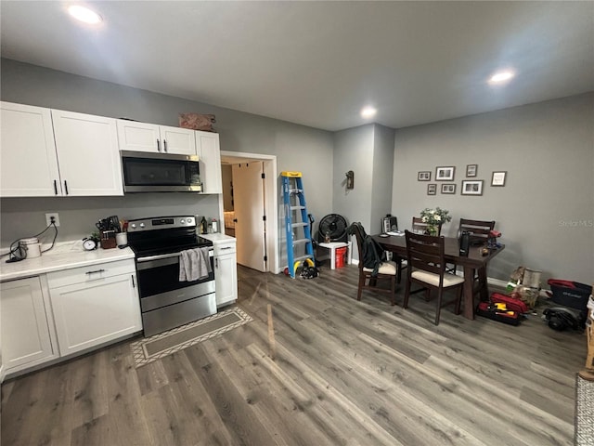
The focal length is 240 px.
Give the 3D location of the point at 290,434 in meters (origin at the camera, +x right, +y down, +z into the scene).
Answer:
(-0.04, 1.34, 1.54)

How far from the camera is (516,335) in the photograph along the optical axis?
8.29 ft

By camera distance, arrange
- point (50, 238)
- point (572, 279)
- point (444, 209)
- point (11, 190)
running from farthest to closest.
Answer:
point (444, 209) → point (572, 279) → point (50, 238) → point (11, 190)

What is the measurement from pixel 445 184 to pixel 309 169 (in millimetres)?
2434

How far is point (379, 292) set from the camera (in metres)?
3.46

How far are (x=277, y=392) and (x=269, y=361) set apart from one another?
336 mm

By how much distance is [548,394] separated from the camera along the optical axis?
1.81 meters

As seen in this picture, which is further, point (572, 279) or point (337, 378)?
point (572, 279)

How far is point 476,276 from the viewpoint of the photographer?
11.5 feet

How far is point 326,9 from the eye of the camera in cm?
156

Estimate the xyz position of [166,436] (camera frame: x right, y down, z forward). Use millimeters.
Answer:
(-824, 1345, 1527)

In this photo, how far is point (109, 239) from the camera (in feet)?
8.21

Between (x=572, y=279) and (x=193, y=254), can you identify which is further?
(x=572, y=279)

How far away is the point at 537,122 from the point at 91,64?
5315mm

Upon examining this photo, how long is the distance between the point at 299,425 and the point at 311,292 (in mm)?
2036

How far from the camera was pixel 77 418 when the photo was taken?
1643 mm

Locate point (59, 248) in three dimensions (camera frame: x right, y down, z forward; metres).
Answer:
(-2.38, 0.26, 2.42)

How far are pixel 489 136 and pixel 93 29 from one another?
4.85 meters

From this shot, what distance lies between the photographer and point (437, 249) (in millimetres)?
2604

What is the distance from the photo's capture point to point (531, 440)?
4.87 ft

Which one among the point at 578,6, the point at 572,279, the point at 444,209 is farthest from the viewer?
the point at 444,209

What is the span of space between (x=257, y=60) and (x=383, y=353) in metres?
2.93

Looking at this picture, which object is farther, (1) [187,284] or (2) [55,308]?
(1) [187,284]
